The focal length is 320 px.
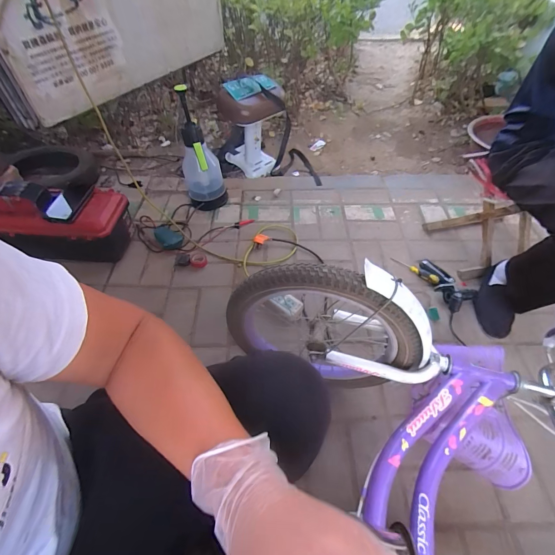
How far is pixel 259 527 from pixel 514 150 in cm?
98.0

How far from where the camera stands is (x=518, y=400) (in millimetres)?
641

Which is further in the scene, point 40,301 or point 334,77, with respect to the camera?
point 334,77

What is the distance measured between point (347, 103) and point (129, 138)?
3.861 feet

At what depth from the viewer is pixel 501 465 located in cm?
58.3

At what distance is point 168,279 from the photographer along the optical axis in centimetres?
101.4

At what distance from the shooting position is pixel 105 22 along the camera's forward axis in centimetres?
93.5

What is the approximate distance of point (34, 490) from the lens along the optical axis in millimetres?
272

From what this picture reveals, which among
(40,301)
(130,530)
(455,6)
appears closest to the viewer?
(40,301)

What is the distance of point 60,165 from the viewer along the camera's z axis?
4.313 feet

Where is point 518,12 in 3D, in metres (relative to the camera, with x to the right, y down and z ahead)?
(1.046, -1.150, 1.371)

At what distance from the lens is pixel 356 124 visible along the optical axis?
1.68 meters

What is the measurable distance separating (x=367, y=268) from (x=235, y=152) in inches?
44.91

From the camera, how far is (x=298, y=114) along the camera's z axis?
1.65 metres

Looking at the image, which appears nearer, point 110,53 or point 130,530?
point 130,530

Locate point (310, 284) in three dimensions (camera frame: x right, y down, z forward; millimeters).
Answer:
(55, 11, 526)

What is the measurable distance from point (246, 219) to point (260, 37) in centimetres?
138.3

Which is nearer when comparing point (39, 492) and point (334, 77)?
point (39, 492)

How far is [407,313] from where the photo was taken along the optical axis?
0.52 metres

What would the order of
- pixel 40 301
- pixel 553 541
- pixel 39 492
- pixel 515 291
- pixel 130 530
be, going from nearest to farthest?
pixel 40 301
pixel 39 492
pixel 130 530
pixel 553 541
pixel 515 291

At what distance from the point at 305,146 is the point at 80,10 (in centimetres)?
95.8

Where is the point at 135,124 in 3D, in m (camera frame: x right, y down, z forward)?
(-0.714, -0.769, 1.592)

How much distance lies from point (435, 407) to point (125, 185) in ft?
4.34
